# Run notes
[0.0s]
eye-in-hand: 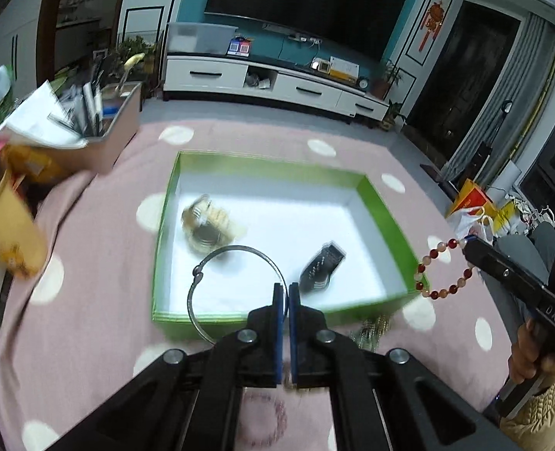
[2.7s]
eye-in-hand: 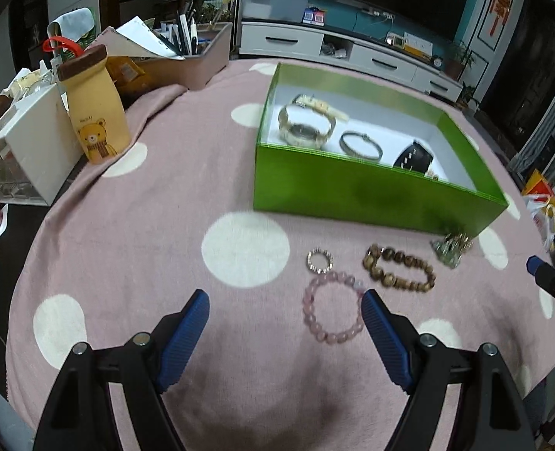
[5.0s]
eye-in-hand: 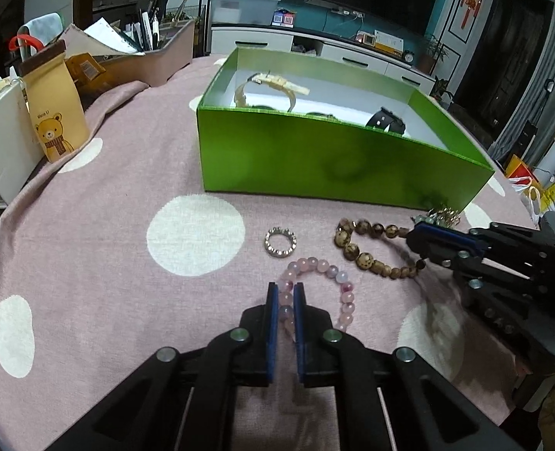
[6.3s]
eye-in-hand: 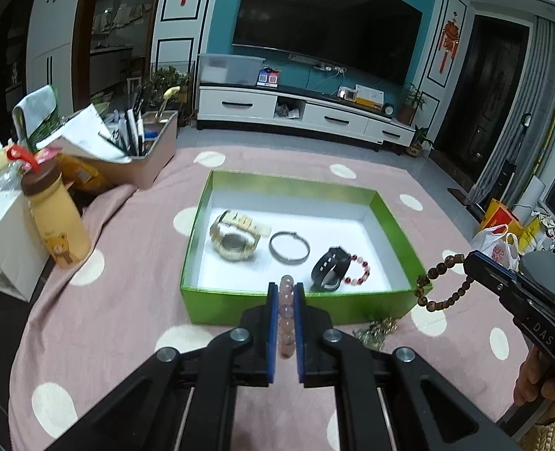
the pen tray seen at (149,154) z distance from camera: 362 mm
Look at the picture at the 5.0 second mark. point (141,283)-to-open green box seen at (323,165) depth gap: 34 mm
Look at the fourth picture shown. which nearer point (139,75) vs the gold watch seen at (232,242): the gold watch seen at (232,242)
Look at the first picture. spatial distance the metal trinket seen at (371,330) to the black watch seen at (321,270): 103 mm
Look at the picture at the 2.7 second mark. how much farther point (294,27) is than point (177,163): 1010 mm
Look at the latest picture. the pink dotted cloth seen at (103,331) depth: 192 mm
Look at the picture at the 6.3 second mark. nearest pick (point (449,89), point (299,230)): point (299,230)
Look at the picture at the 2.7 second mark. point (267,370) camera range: 139 mm
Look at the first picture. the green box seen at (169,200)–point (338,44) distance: 2219 mm
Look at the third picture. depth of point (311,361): 66 mm
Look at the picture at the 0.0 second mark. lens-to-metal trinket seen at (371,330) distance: 240 mm
